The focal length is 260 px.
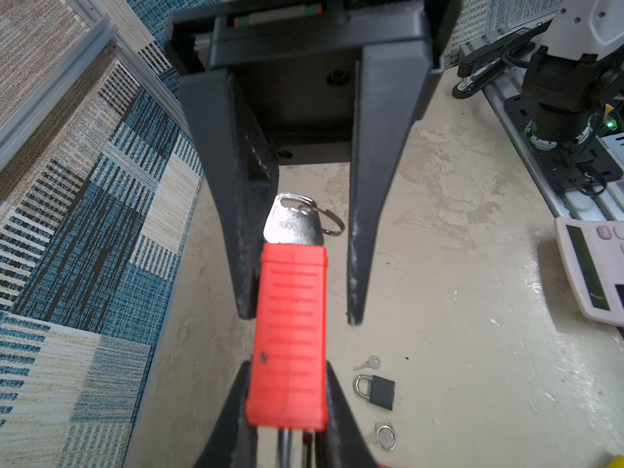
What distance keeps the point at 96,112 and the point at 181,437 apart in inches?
24.58

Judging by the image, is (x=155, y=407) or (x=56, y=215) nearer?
(x=56, y=215)

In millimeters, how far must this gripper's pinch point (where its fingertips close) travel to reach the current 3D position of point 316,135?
98

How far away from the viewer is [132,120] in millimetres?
602

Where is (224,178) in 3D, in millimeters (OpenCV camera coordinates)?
(-30, -18, 85)

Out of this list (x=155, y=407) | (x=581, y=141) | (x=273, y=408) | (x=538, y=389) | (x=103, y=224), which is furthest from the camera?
(x=103, y=224)

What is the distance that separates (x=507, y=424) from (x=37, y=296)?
2.210 ft

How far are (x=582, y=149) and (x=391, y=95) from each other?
497 millimetres

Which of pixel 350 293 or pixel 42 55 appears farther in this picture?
pixel 42 55

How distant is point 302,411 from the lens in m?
0.07

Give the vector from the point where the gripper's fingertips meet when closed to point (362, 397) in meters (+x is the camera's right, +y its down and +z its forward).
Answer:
(0.076, 0.161, 0.279)

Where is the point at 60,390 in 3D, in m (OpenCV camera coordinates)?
(-0.414, 0.242, 0.402)

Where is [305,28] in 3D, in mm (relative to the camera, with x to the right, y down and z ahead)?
(-2, -62, 83)

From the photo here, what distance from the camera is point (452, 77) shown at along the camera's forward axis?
1.937 ft

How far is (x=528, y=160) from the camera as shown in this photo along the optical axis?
44.3 centimetres

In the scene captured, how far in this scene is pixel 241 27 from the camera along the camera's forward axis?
8.6 centimetres

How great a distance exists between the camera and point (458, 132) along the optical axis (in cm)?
51.9

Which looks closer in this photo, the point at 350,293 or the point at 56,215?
the point at 350,293

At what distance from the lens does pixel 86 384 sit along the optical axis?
43.6cm

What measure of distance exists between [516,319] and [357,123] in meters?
0.39

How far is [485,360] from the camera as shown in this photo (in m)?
0.35

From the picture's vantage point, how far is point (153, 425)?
1.509 ft

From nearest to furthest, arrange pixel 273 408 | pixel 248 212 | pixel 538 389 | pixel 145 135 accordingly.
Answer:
1. pixel 273 408
2. pixel 248 212
3. pixel 538 389
4. pixel 145 135

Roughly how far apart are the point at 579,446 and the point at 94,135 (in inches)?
33.70

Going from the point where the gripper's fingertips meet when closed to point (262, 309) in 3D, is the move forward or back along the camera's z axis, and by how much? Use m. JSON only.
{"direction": "back", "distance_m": 0.020}

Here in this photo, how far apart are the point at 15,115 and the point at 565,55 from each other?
0.73 meters

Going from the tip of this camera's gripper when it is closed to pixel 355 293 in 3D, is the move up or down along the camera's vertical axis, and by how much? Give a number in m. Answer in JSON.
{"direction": "up", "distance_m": 0.030}
